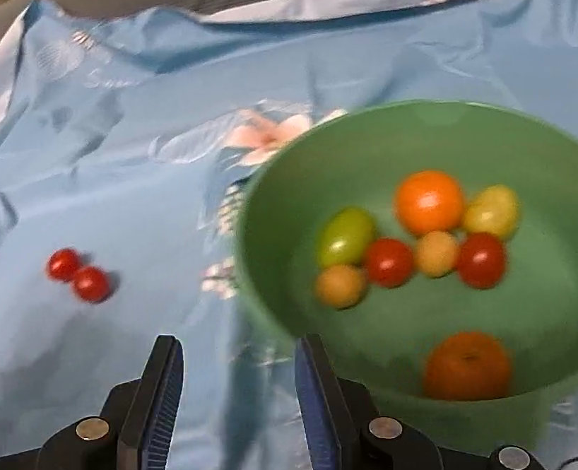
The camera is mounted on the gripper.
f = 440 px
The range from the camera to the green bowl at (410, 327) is 9 in.
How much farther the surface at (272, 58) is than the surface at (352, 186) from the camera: 10 in.
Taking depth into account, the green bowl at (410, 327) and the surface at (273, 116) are 10 in apart.
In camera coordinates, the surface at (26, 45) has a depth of 22 in.
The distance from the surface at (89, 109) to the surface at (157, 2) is 8 in.
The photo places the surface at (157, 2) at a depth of 22 in.
